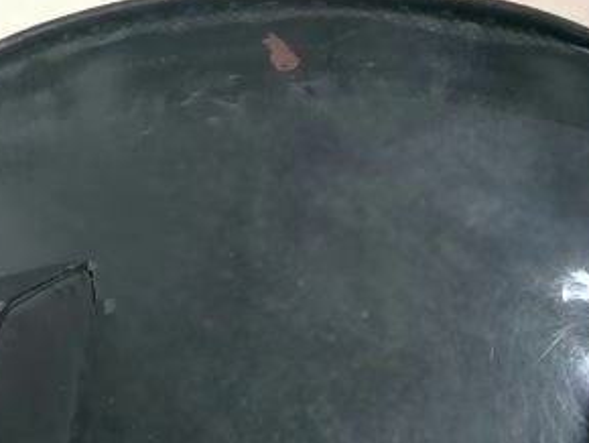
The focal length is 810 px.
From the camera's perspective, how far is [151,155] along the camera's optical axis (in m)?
0.123

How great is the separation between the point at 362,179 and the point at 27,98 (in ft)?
0.181

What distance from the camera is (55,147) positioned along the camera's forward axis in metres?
0.124

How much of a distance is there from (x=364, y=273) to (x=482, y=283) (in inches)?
0.62

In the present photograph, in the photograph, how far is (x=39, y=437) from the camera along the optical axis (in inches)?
3.17

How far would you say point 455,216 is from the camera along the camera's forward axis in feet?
0.372

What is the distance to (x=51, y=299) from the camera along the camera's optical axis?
0.287ft

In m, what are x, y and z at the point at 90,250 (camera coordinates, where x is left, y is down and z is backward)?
(0.029, 0.004, -0.115)

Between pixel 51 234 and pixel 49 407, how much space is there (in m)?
0.038

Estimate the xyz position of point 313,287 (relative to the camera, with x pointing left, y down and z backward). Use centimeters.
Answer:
(-0.3, 0.9, -10.9)

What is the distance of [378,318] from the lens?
106 mm

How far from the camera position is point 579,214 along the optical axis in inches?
4.43

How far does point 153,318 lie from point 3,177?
3.5 centimetres

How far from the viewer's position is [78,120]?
12.6cm

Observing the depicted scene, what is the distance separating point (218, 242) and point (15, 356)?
0.140ft

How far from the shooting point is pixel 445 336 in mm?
104

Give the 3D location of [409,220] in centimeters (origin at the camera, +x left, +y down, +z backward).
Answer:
(-1.6, 0.0, -11.4)

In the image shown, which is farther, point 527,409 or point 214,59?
point 214,59

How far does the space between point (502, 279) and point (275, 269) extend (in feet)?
0.101
